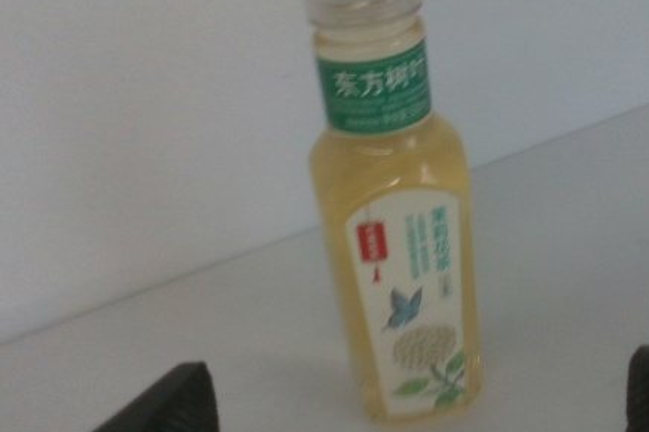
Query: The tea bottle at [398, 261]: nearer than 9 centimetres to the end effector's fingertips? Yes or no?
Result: No.
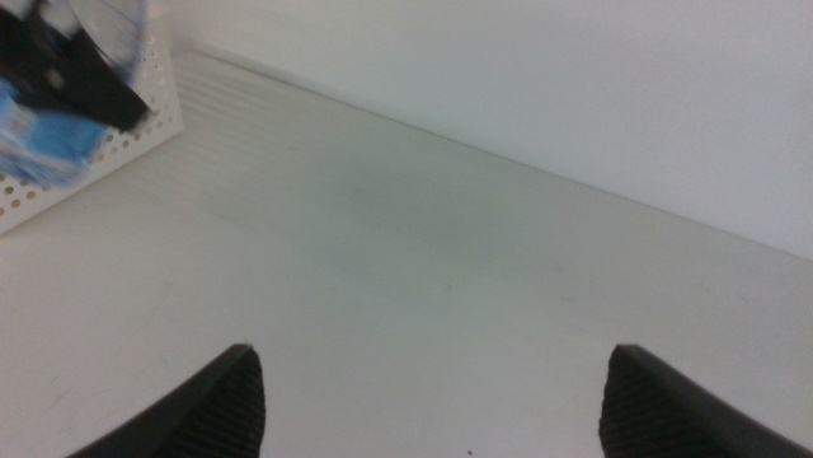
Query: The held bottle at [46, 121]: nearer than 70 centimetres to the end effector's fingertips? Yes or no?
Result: Yes.
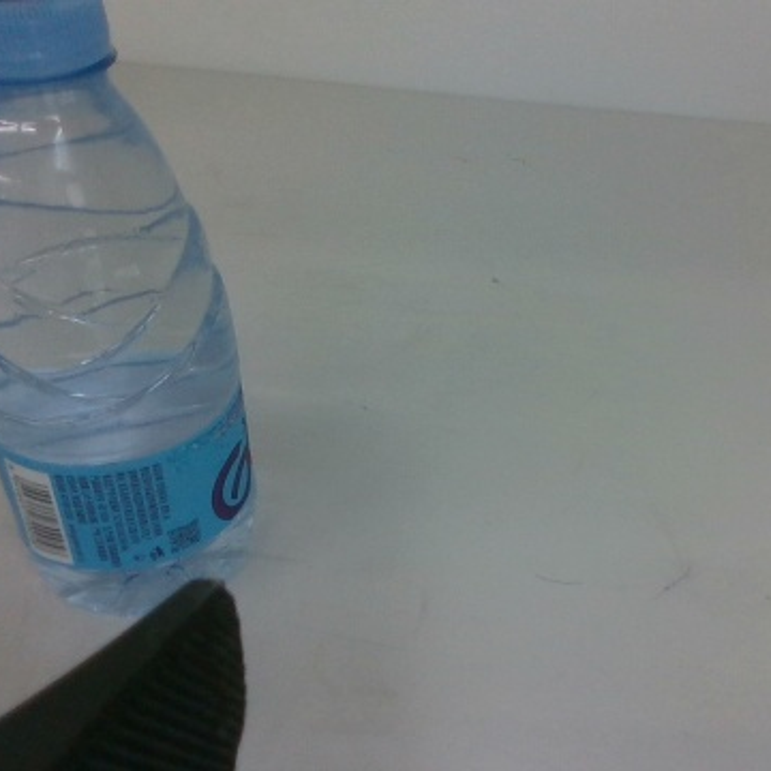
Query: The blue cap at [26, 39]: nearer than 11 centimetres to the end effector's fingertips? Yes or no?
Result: No.
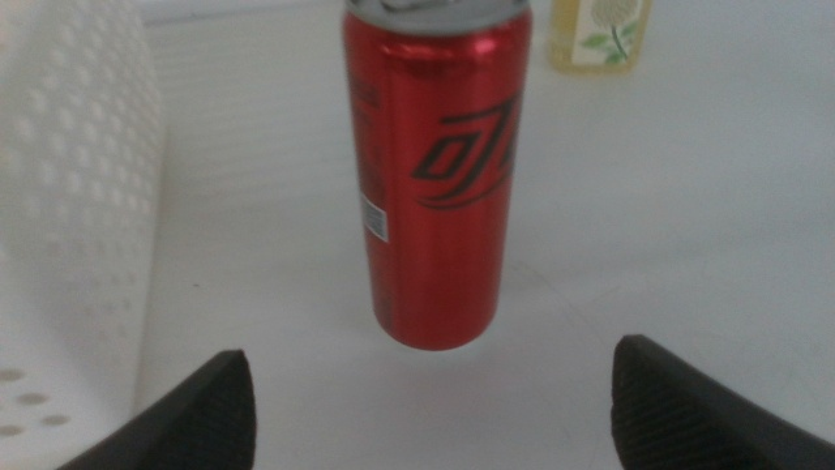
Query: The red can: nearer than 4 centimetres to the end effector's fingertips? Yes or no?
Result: No.
